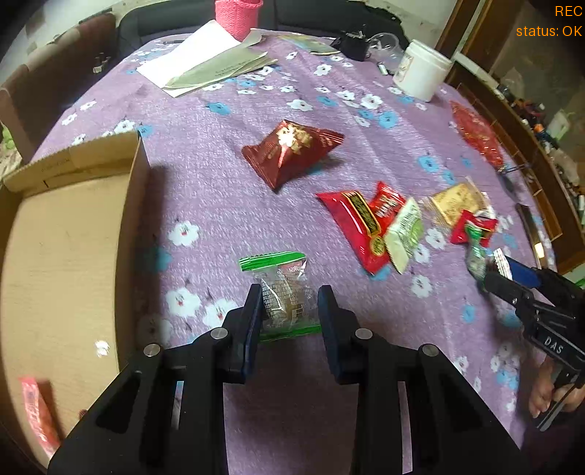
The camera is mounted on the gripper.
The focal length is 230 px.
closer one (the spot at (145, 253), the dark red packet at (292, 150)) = The spot at (145, 253)
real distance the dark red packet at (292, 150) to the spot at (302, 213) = 45 mm
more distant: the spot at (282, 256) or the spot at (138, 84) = The spot at (138, 84)
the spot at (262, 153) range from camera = 160 mm
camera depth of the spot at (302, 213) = 159 mm
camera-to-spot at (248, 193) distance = 159 mm
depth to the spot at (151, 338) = 105 mm
